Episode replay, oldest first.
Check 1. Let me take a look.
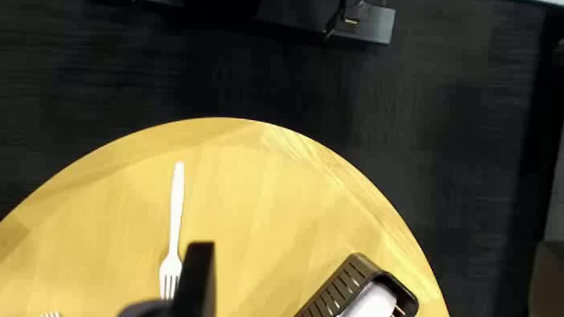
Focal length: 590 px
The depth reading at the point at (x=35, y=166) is 1.18 metres.
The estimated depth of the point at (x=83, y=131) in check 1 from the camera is 1.19 metres.
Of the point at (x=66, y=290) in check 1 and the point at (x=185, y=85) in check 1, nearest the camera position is the point at (x=66, y=290) in check 1.
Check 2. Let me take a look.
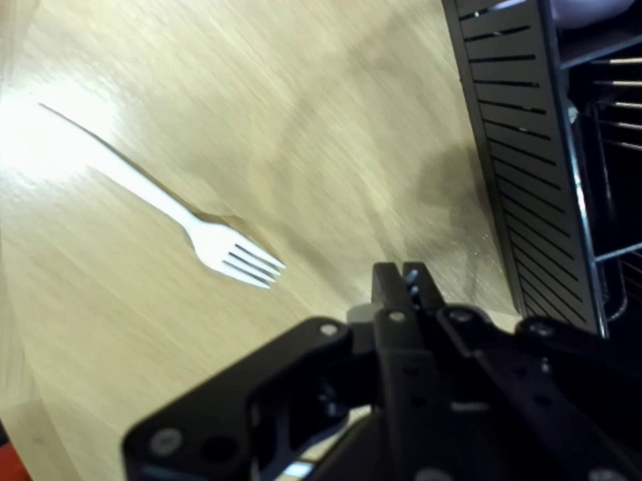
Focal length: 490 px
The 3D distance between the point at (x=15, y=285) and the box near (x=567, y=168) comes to 0.29 metres.
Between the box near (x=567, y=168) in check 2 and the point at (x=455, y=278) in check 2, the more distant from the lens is the point at (x=455, y=278) in check 2.
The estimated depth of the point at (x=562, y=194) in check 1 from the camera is 1.20 metres.
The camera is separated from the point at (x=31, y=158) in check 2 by 0.26 metres.
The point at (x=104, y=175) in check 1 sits 0.65 metres from the camera.
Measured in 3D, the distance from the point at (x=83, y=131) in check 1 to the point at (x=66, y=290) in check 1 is 0.59 metres.
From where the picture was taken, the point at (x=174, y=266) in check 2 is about 0.29 metres away.
